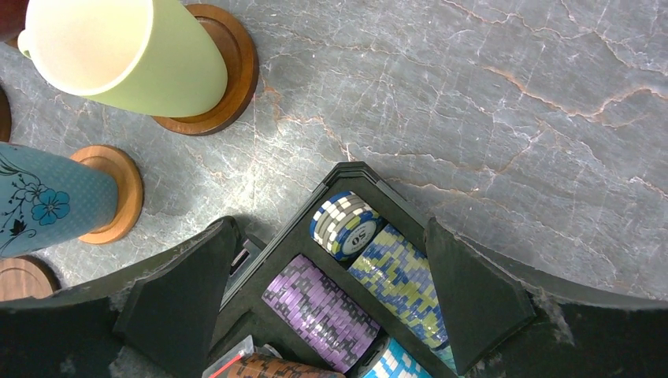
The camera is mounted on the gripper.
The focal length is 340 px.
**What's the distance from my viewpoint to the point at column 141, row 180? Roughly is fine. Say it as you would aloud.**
Thirty centimetres.

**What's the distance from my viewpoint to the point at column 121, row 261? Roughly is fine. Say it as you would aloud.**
Thirty-one centimetres.

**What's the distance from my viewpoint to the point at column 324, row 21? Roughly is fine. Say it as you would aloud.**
Twenty-seven centimetres.

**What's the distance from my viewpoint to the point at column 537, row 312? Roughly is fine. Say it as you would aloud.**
Seven centimetres.

